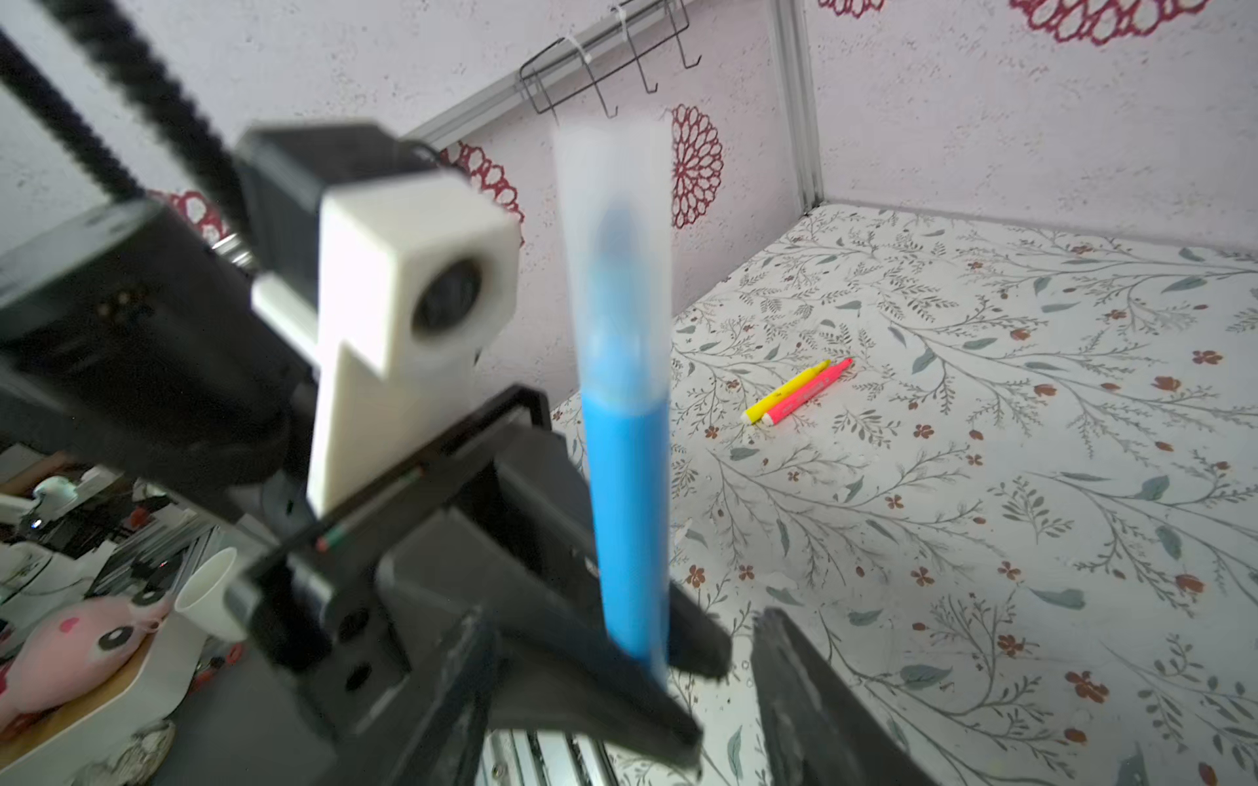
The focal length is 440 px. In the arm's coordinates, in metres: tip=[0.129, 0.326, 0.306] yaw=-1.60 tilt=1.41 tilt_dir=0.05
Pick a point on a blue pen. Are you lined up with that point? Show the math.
Blue pen: pixel (626, 518)
Where the gripper would land if lowered vertically: (620, 632)
Gap right in the image ~ 0.015 m
Gap up in the image ~ 0.002 m
Image right, in the arm's axes = (cos(yaw), sin(yaw)) = (cos(-1.60), sin(-1.60)) = (-0.029, -1.000)
Image up, in the arm's axes = (-sin(yaw), cos(yaw)) = (1.000, -0.029)
Move = gap right * image right + gap up * image up = 0.015 * (-0.029, -1.000) + 0.002 * (1.000, -0.029) = (0.002, -0.015) m
Goal = tip + move = (0.129, 0.326) + (0.002, -0.015) = (0.131, 0.311) m
Distance to move = sqrt(0.002**2 + (-0.015)**2) = 0.015 m
Lined up (within 0.02 m)? 0.015 < 0.02, so yes
